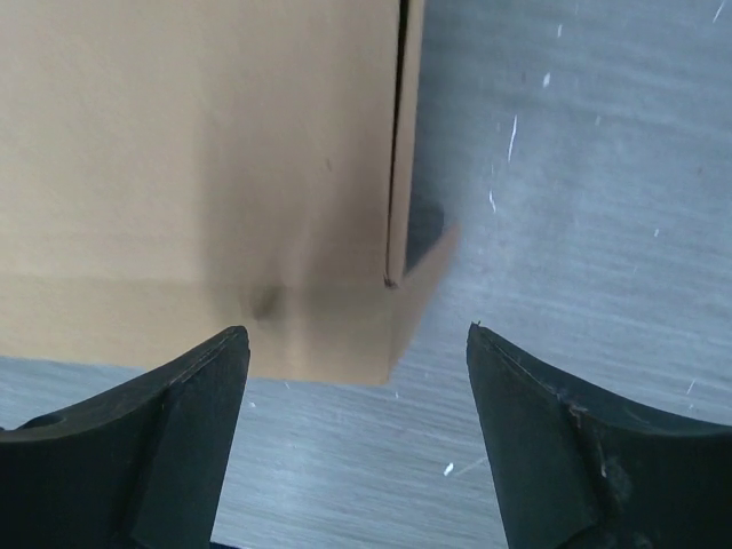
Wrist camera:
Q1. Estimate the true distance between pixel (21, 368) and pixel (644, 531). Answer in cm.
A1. approx. 28.7 centimeters

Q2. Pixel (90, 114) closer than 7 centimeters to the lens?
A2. nope

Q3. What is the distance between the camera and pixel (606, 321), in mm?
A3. approx. 207 millimeters

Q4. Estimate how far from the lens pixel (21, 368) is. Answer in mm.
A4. approx. 241 millimeters

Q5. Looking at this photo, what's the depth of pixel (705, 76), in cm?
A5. approx. 17.1 centimeters

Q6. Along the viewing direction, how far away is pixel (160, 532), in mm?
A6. approx. 86 millimeters

